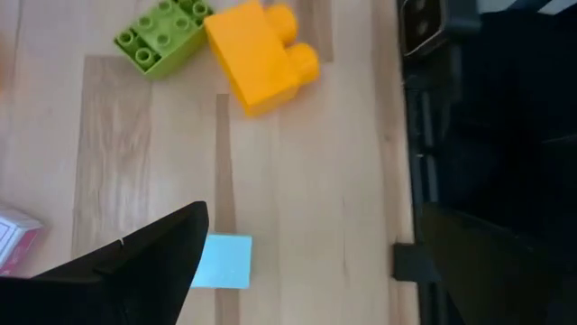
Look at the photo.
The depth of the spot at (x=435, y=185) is 8.4 in.
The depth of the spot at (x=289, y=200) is 8.0 in.
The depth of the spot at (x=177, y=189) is 7.7 in.
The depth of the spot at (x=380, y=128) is 8.5 in.
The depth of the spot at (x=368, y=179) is 8.3 in.
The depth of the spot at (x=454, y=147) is 8.7 in.
